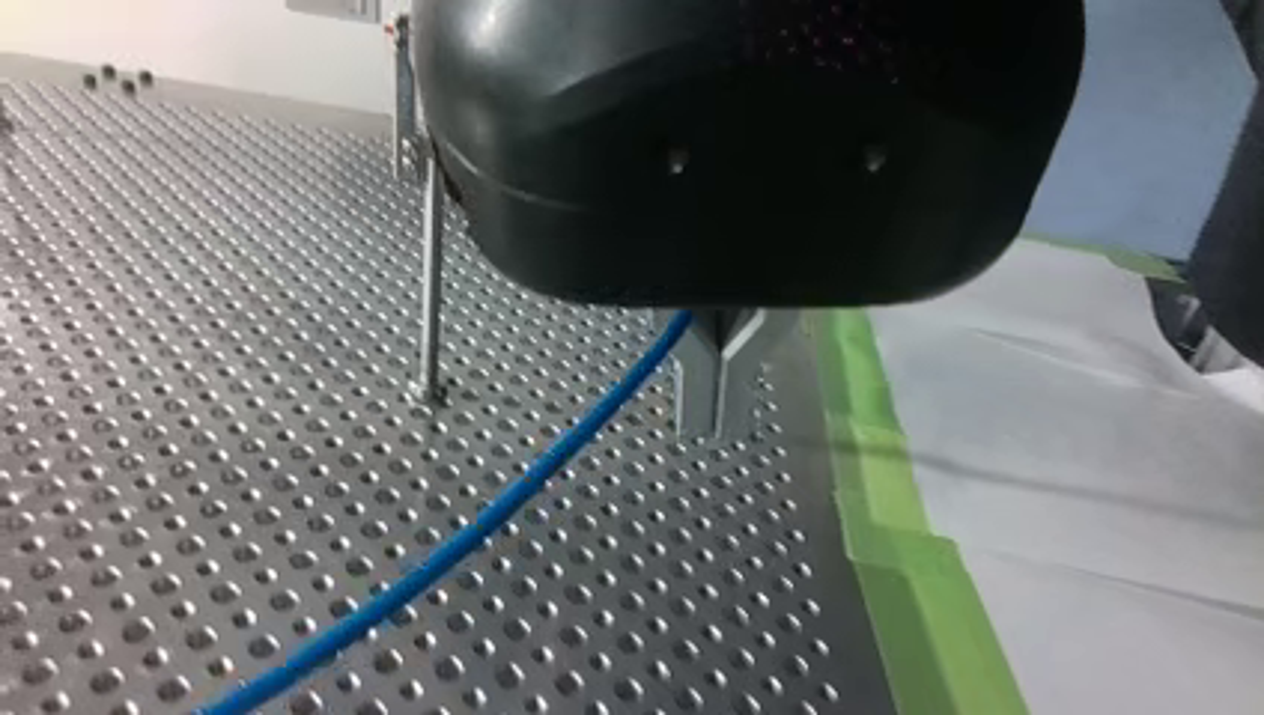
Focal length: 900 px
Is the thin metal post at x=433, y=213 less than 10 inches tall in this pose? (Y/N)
Y
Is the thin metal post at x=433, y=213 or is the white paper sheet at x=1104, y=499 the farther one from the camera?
the white paper sheet
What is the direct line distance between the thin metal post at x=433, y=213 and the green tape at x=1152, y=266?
26.3 inches
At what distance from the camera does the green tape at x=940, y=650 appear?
13.6 inches
